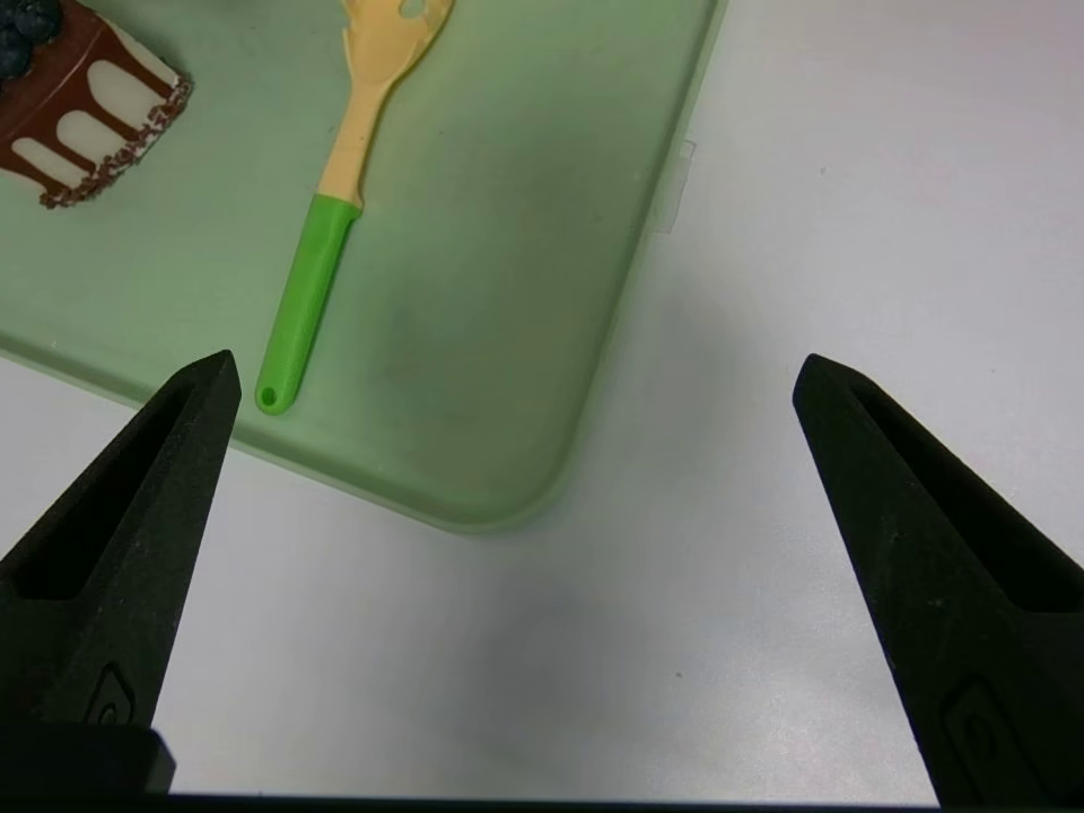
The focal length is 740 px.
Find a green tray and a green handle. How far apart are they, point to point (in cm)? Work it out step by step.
Green tray: pixel (106, 289), depth ≈ 28.7 cm
Green handle: pixel (332, 216), depth ≈ 24.8 cm
Offset across the image ≈ 9.7 cm
Depth offset = 28.7 - 24.8 = 3.9 cm
Total distance = √(offset across the image² + depth offset²) = √(9.7² + 3.9²) = 10.5 cm
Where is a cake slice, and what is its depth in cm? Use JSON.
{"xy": [70, 97], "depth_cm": 25.2}
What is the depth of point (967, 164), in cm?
20.9
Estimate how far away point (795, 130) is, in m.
0.223
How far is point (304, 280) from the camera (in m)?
0.250
